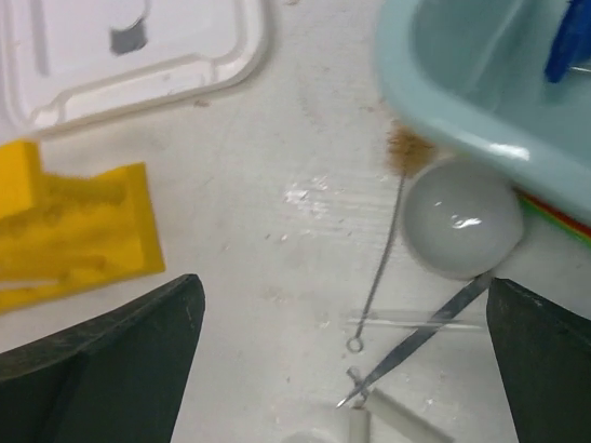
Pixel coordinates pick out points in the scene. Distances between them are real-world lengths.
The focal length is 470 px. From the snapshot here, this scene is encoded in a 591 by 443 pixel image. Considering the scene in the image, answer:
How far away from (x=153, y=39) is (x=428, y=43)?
24.7cm

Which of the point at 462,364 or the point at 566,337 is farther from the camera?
the point at 462,364

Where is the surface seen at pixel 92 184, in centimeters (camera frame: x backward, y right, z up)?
(-31.2, -12.6, 2.3)

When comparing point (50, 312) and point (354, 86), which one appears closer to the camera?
point (354, 86)

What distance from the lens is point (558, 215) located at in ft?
0.792

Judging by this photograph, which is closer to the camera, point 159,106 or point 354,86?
point 354,86

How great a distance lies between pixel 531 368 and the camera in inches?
4.36

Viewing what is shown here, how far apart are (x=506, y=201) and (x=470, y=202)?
1.9cm

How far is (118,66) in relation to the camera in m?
0.354

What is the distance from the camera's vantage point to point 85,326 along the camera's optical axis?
10.6 cm

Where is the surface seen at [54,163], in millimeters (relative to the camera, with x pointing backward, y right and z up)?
(-376, -179, 43)

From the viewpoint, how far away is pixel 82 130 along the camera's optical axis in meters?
0.369

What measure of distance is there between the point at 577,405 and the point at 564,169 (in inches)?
2.55

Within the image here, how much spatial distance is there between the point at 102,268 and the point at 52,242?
4.6 centimetres

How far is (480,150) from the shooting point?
0.129m

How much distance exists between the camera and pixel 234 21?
321 mm

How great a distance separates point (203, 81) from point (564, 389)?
0.292m

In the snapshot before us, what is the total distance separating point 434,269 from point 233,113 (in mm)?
170

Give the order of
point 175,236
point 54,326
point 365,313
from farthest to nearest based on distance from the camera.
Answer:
1. point 54,326
2. point 175,236
3. point 365,313

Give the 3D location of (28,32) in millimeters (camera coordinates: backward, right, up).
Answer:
(-383, -201, 143)

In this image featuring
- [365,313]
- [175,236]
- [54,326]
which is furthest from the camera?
[54,326]

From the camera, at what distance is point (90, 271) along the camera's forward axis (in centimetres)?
34.0

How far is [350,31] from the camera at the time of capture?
0.299 metres
